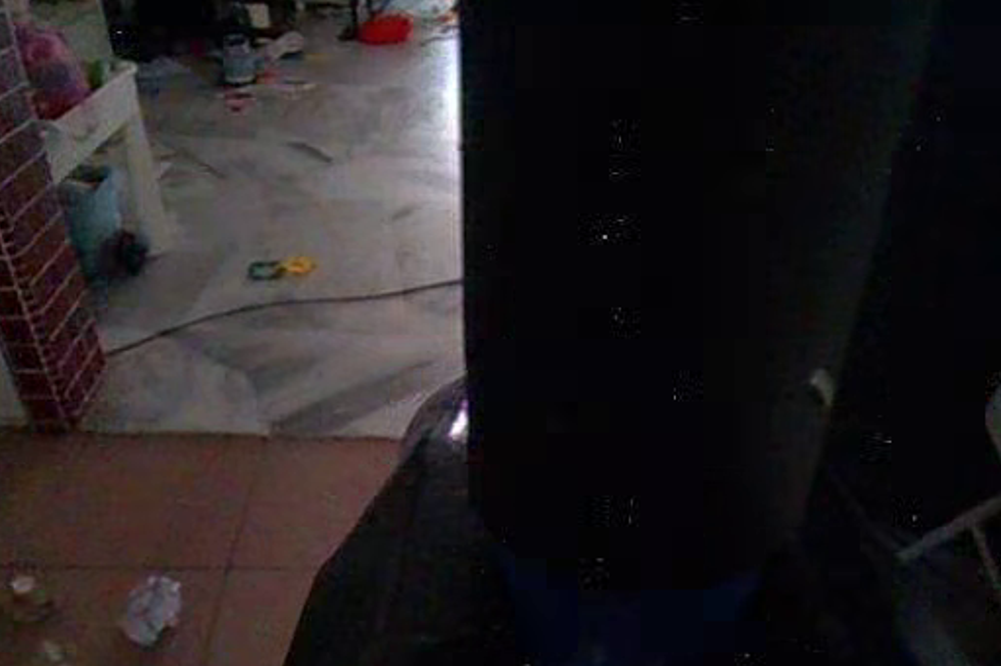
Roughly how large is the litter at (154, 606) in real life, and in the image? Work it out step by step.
Actual span ≈ 8.7 cm
Endpoints: (141, 643), (165, 576)
Span in the image = √((165 - 141)² + (643 - 576)²) = 71 px
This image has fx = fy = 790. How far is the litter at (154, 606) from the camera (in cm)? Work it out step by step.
Distance = focal length × actual span / span in the image = 790 × 8.7 / 71 = 96.8 cm
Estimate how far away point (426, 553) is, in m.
0.063
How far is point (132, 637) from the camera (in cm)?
97.6
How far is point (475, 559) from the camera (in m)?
0.063
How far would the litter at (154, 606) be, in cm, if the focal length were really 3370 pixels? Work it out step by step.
Distance = focal length × actual span / span in the image = 3370 × 8.7 / 71 = 412.9 cm
